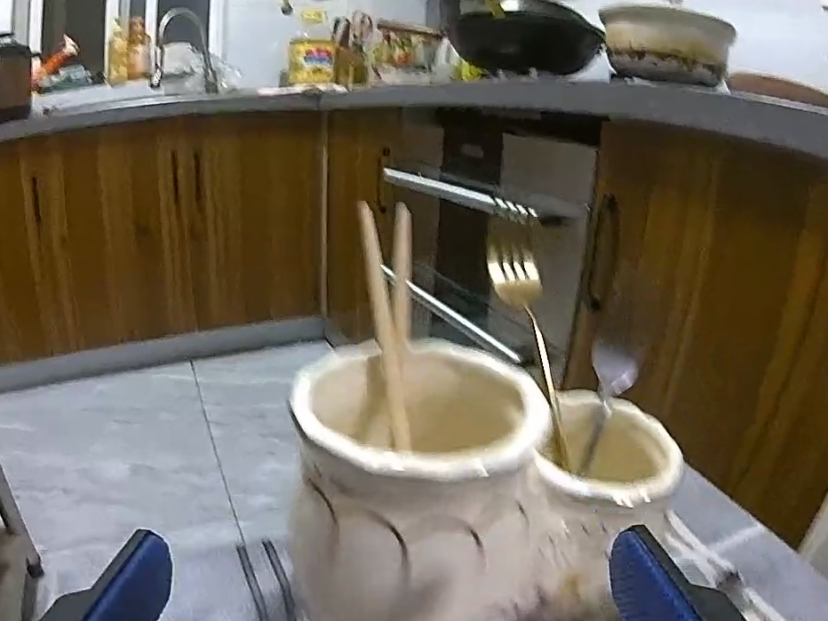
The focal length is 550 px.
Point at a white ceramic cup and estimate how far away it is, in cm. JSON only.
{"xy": [415, 550], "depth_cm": 15.7}
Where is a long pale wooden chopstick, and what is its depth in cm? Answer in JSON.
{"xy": [390, 346], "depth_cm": 20.3}
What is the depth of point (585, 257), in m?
0.655
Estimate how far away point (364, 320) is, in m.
1.435
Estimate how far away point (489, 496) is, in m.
0.157
